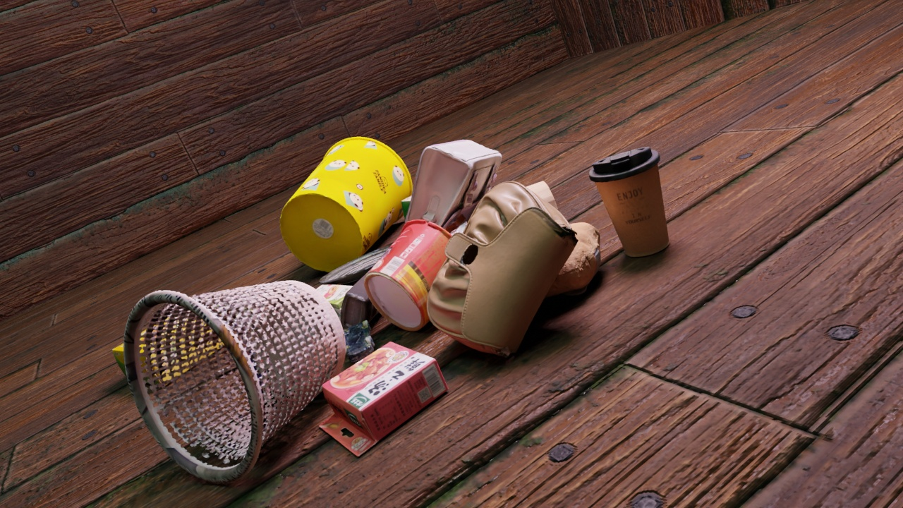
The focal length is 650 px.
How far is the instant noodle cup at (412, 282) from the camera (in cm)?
92.8
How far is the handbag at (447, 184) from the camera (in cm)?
109.3
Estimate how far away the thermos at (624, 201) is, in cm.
86.3
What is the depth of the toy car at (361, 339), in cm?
90.9
